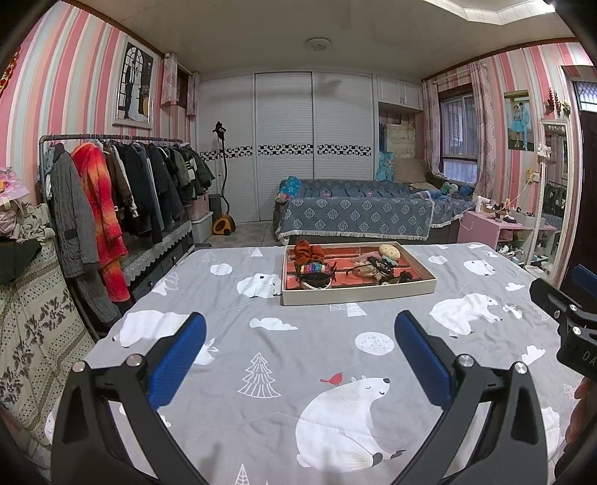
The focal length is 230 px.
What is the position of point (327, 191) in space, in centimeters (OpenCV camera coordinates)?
(40.7, -76.7, 321.3)

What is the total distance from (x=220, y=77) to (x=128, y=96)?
2021 millimetres

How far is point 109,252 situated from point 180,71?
321.4 centimetres

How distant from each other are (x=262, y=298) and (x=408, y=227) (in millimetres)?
1742

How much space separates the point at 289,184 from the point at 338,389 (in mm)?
2964

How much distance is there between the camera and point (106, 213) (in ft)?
2.932

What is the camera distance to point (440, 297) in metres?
0.425

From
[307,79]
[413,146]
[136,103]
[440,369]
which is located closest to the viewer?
[440,369]

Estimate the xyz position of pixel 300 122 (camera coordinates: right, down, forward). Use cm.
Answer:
(2.7, -197.4, 334.4)

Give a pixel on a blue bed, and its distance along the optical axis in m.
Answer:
[355, 220], 1.803 m

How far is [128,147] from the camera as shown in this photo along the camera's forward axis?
1.253m

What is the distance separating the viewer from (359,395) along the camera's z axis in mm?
239

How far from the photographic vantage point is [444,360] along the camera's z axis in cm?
6.4

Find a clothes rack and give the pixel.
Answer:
(111,194)

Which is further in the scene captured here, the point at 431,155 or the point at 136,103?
the point at 431,155

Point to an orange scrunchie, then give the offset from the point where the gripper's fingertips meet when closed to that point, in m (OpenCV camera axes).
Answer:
(307,251), offset (0.022, -0.018, 0.474)

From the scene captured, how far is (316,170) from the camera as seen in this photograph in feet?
11.943

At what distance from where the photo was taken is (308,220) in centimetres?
178.2

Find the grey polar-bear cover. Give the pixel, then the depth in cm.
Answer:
(335,391), 24.9 cm

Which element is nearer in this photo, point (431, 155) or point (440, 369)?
point (440, 369)

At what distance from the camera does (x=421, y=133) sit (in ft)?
10.981
